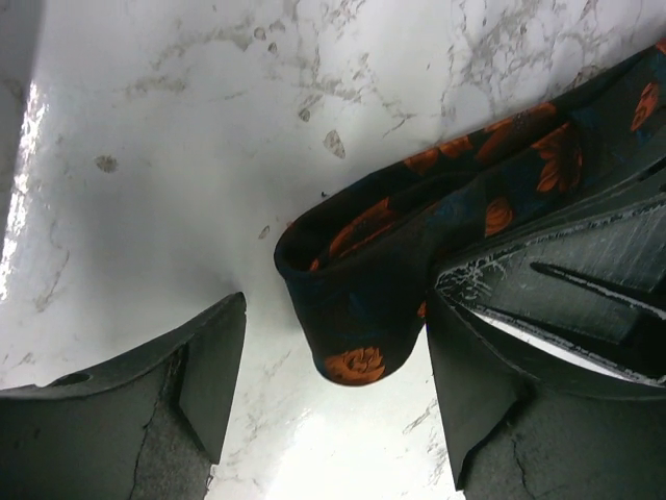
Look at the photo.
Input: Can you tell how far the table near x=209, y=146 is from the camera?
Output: 13.0 cm.
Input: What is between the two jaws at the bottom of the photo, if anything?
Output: Folded dark fabric with orange flowers
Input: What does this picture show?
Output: A folded strip of dark fabric with orange flowers lies on a white marble-look surface, with black gripper jaws at the bottom and another black tool-like part at the right.
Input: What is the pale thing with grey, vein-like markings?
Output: A marble-look surface
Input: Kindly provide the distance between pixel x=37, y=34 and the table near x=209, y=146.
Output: 5.0 cm.
